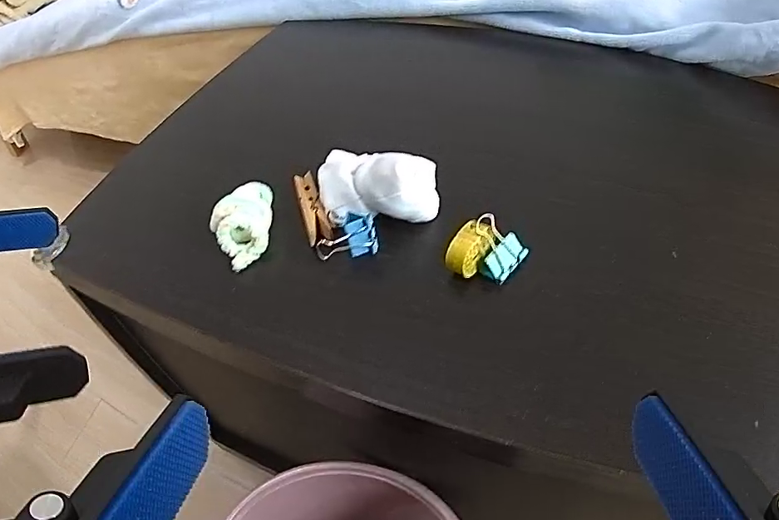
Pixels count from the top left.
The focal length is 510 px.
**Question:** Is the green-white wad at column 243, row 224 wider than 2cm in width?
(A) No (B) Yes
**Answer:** (B)

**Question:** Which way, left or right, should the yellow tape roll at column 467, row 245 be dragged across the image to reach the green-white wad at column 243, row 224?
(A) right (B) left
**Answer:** (B)

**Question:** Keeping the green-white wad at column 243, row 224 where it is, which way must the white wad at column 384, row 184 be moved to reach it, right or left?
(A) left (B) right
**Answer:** (A)

